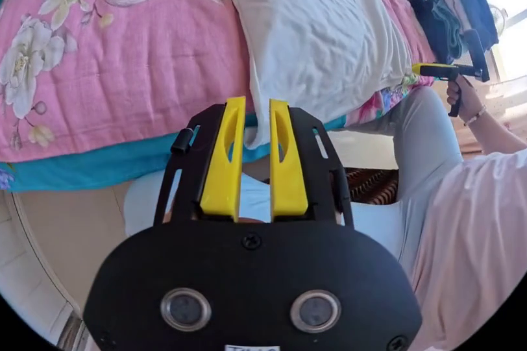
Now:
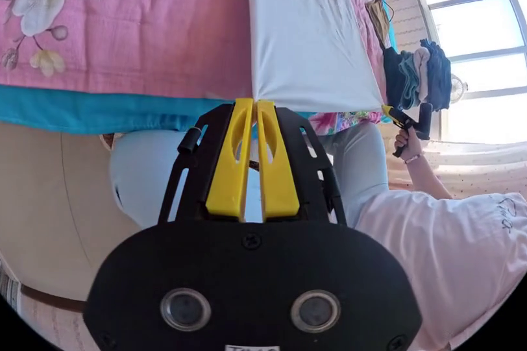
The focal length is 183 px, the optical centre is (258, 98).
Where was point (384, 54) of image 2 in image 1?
[412, 5]
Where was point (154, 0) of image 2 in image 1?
[105, 46]
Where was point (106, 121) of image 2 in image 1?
[114, 172]
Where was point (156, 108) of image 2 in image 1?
[148, 151]
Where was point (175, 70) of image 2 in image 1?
[147, 108]
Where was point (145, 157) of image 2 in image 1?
[149, 203]
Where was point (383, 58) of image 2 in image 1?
[413, 10]
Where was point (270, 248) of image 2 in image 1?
on the gripper
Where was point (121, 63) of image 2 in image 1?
[95, 119]
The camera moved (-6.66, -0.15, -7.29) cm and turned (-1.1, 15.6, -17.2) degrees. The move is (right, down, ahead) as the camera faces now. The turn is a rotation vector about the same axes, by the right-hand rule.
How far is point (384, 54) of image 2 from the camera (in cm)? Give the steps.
Match in image 1: (412, 5)
Lens distortion: too large to triangulate
Depth ≈ 91.0 cm
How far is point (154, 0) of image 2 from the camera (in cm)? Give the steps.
Match in image 1: (105, 46)
Lens distortion: too large to triangulate
Depth ≈ 19.2 cm
